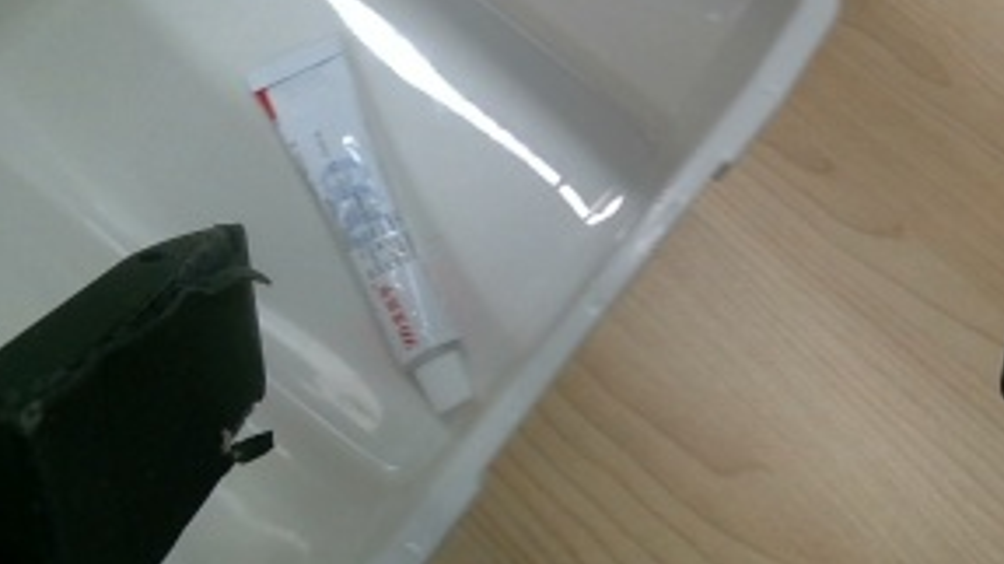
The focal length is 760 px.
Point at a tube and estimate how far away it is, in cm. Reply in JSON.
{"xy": [306, 89], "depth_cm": 27.1}
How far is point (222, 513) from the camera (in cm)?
24.0
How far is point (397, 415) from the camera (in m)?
0.250
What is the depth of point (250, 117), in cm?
26.8
